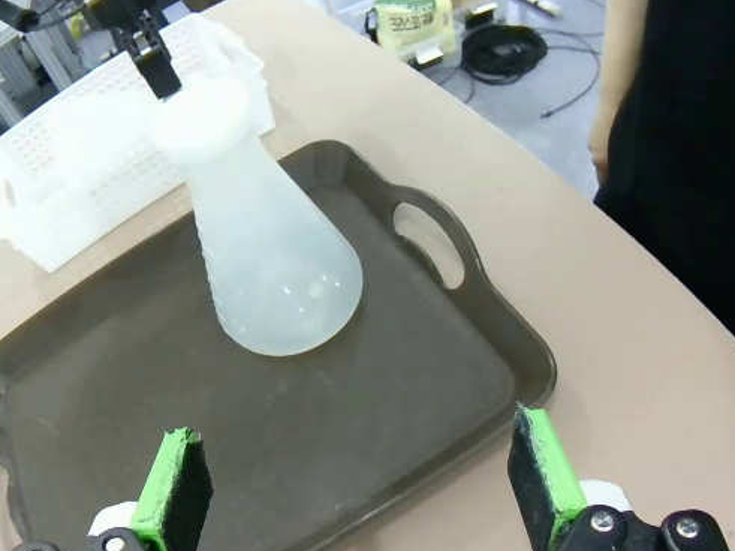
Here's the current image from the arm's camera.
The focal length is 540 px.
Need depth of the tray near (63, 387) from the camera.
38.4 cm

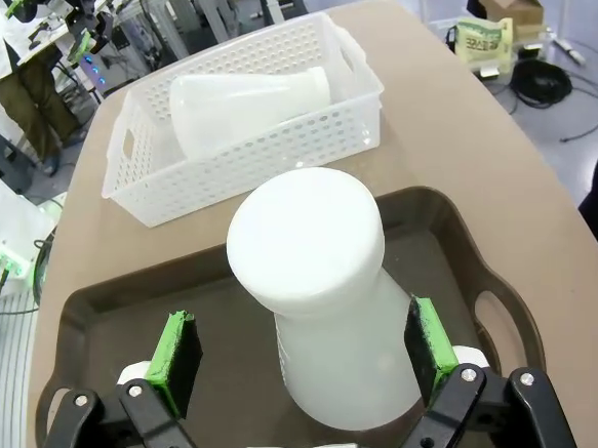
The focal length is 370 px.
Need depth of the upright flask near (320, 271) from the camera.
10.2 cm

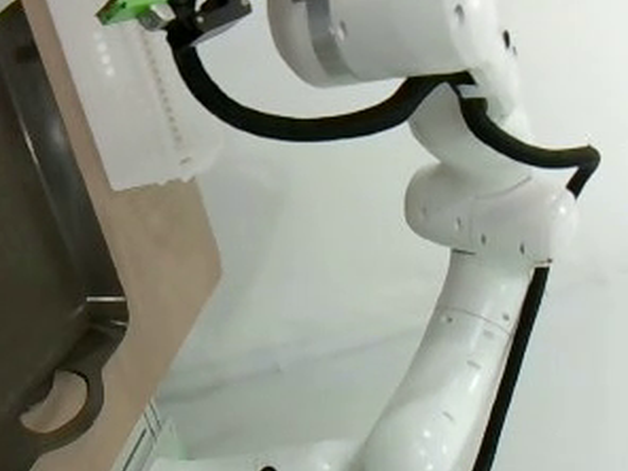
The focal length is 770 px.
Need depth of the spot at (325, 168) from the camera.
166.0 cm

